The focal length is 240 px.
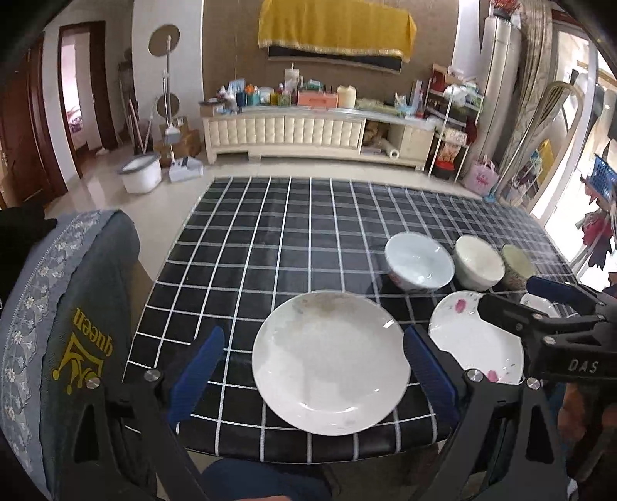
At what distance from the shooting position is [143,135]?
4.377 ft

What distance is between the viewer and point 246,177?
1.765ft

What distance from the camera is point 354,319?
283 mm

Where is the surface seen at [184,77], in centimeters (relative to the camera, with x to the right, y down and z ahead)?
(-99.2, -140.8, 122.1)

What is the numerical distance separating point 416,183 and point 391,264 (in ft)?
4.812

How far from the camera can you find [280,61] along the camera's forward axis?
125.4 cm

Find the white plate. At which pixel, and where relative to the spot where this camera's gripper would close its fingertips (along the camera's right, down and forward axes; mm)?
(331, 362), offset (22, 84, 121)

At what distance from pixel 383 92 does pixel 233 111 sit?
3.754ft

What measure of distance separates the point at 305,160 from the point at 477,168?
4.528 feet

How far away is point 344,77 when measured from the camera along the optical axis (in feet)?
4.482

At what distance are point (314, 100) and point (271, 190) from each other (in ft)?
3.745

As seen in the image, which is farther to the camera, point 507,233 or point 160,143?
point 160,143

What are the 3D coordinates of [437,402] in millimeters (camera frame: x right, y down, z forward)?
(50, 57, 72)

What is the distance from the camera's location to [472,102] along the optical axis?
45.21 inches

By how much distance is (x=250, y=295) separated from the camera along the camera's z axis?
0.315 m

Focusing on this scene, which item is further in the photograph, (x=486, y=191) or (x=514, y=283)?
(x=486, y=191)

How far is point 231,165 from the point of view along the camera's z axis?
58.76 inches
